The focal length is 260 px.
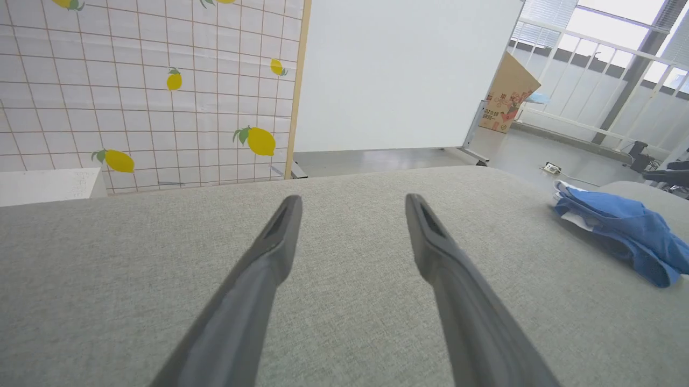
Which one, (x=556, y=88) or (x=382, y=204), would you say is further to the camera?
(x=556, y=88)

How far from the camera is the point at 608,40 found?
254.9cm

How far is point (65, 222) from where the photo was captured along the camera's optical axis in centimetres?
18.3

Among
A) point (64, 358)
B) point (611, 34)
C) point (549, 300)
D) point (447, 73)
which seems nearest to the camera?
point (64, 358)

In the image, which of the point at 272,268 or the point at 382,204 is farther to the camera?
the point at 382,204

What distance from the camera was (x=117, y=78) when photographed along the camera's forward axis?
0.530 meters

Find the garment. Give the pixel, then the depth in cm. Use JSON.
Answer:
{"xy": [625, 226], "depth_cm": 28.2}

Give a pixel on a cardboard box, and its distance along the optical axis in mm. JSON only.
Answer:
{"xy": [508, 91], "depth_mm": 2345}

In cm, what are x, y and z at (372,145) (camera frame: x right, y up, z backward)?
(13.4, 17.3, -120.4)

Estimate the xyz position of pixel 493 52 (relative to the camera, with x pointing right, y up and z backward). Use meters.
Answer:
(0.740, 0.643, -1.268)

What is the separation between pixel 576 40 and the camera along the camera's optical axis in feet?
9.104

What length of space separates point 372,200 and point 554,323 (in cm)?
18.6

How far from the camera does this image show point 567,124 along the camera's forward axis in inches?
116.28

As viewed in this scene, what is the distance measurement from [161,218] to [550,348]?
0.301 m

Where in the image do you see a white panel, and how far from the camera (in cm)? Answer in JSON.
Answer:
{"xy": [398, 75], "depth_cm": 107.2}

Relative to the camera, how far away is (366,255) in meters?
0.211

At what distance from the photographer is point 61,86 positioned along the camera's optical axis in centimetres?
49.1

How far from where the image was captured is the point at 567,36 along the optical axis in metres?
2.802

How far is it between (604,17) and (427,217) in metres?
3.976

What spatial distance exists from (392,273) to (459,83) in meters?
1.314

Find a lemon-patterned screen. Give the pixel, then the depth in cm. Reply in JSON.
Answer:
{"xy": [145, 91], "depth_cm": 56.6}
